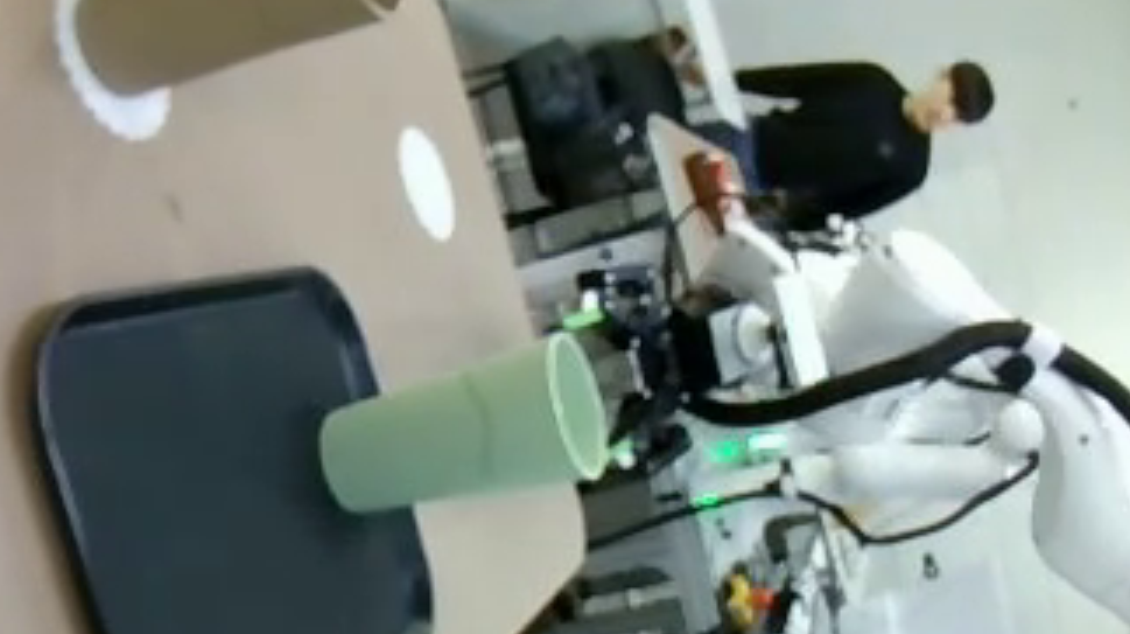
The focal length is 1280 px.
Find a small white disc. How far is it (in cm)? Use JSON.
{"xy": [428, 183], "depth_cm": 105.7}
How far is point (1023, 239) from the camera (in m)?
4.87
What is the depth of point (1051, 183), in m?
4.78
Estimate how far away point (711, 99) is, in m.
3.40
